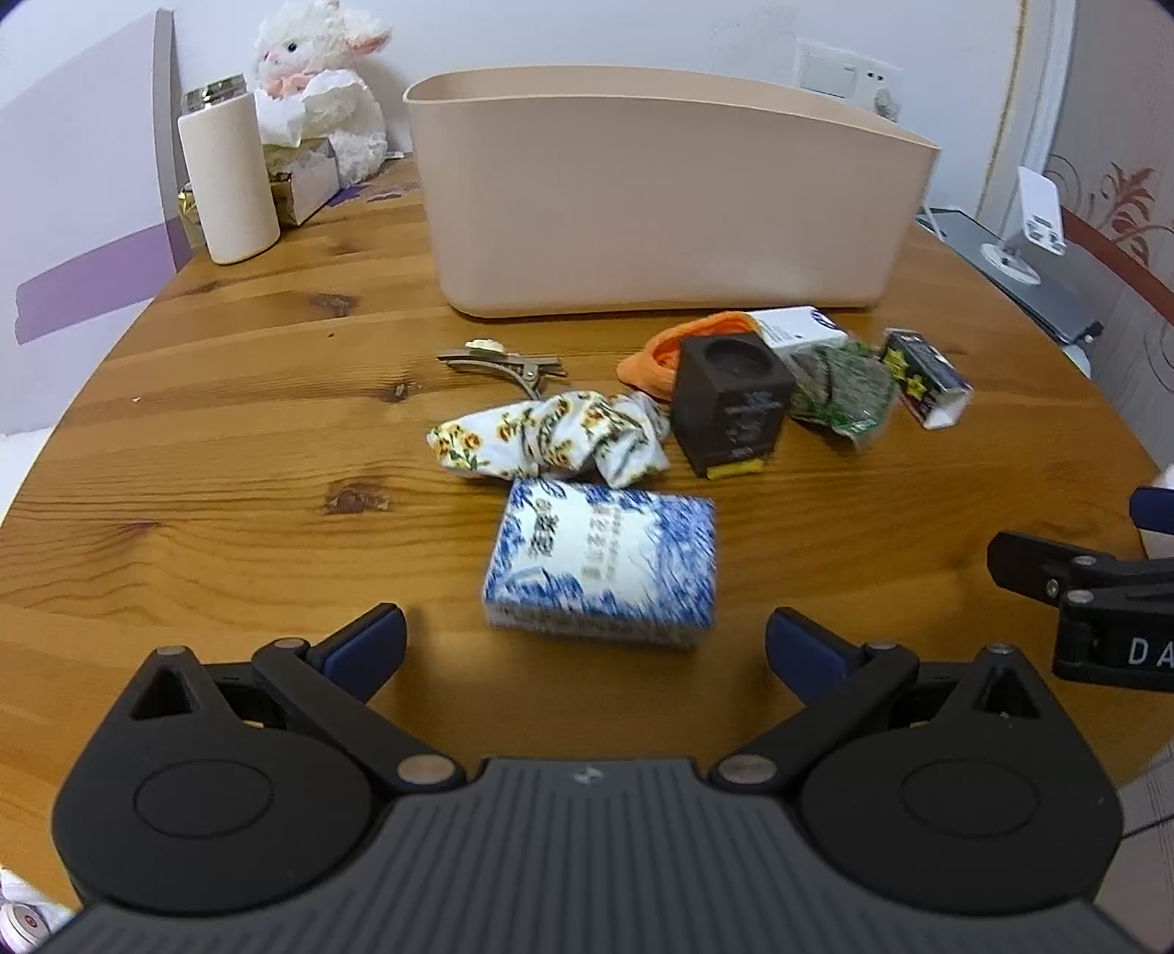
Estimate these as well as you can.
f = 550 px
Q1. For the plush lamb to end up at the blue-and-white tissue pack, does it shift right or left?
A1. right

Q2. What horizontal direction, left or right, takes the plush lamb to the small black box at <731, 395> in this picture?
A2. right

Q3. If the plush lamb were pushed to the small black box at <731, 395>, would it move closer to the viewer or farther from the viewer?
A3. closer

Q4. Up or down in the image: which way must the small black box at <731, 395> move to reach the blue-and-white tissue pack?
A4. down

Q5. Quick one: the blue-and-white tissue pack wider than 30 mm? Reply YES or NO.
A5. YES

